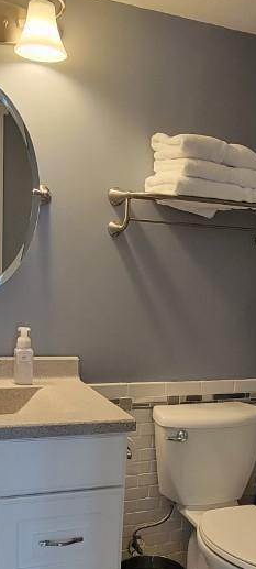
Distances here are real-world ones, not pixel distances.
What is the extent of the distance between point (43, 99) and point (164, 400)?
1036 mm

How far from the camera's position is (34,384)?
1855 mm

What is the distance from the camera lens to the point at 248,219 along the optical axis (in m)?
2.19

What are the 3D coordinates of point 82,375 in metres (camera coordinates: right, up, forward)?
(-0.15, -0.32, 1.99)

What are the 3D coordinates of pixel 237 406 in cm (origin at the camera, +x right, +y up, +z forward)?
(39, -44, 208)

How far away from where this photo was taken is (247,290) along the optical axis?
2229 millimetres

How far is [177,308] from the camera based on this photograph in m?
2.11

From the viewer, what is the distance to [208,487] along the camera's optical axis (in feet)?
6.36

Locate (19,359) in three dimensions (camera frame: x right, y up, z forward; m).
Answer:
(-0.33, -0.24, 1.81)

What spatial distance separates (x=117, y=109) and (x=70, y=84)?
0.52 feet

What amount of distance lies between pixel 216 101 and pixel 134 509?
144 cm

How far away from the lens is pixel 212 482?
1.94 metres

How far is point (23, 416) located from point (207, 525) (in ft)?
2.39

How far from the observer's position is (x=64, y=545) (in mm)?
1454

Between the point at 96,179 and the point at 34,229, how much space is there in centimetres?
26

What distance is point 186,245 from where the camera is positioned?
212 cm

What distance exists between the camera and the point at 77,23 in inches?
77.2

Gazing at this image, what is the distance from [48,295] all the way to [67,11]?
2.74 feet
